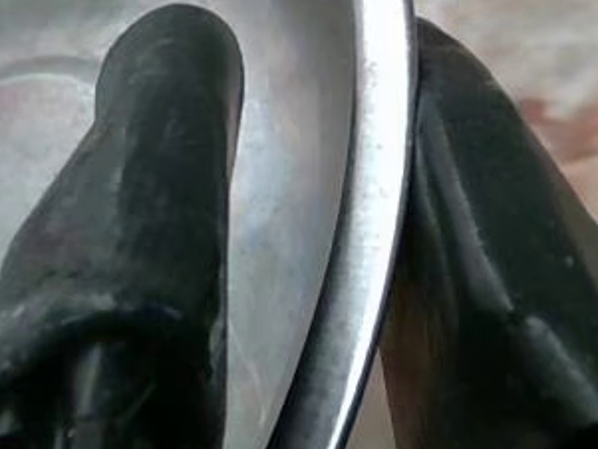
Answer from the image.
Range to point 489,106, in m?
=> I'd estimate 0.07 metres.
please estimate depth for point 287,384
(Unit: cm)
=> Point 287,384 sits about 7 centimetres away.
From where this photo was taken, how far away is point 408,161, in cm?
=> It's about 7 centimetres away.
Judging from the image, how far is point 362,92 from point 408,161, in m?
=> They're about 0.01 metres apart.
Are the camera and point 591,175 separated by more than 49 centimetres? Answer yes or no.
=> No
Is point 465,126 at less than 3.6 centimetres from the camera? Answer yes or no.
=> No
